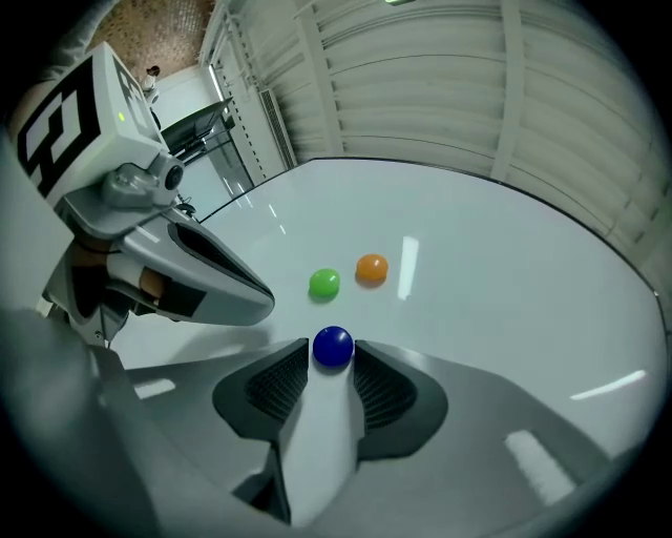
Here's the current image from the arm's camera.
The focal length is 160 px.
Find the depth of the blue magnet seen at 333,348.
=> about 106 mm
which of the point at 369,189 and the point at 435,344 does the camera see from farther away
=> the point at 369,189
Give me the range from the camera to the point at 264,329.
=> about 132 mm
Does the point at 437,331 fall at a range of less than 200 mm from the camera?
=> yes
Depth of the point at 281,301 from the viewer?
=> about 151 mm
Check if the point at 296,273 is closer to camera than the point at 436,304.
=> no
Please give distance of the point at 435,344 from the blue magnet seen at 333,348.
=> about 74 mm
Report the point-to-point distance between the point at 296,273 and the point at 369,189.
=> about 212 mm
